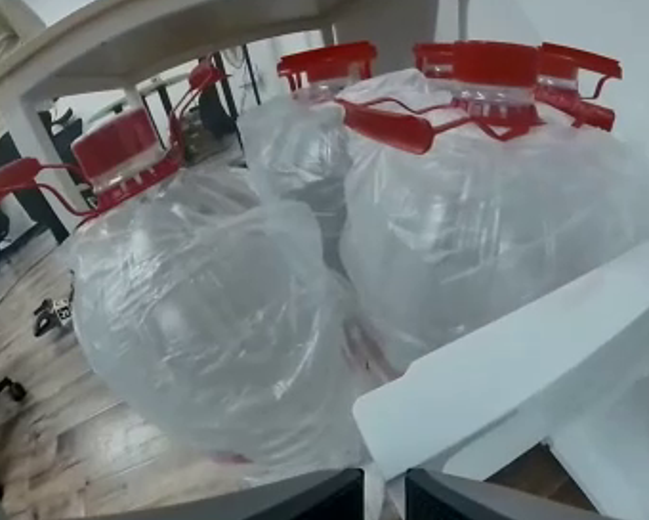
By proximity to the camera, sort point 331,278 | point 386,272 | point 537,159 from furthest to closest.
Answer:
point 331,278 > point 386,272 > point 537,159

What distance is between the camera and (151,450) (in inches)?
18.76

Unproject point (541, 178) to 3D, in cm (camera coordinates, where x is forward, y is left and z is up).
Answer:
(14.8, -12.6, 5.7)

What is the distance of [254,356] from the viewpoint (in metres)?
0.189

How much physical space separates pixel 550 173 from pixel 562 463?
16.66 inches

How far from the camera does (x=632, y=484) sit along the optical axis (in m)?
0.146

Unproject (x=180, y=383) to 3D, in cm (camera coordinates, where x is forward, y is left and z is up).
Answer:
(18.0, 10.1, -7.7)

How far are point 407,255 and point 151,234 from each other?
0.164 metres

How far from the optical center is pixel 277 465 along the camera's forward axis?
271 mm

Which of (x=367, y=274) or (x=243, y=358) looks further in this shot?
(x=367, y=274)

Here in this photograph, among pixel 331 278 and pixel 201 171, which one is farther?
pixel 331 278

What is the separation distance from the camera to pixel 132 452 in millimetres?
481

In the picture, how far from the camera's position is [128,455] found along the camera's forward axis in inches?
18.76

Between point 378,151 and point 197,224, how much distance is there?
0.126 m

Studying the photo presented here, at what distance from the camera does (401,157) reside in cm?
17.6

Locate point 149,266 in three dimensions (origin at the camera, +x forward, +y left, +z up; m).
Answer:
(0.180, 0.111, 0.000)

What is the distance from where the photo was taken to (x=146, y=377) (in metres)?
0.179

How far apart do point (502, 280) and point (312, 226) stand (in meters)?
0.150

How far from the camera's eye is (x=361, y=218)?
215 mm

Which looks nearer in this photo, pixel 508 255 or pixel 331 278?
pixel 508 255

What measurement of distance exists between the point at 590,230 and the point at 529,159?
6.6cm

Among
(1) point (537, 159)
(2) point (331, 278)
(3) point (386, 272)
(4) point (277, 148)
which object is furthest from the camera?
(4) point (277, 148)

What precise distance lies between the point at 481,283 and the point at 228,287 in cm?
16.0
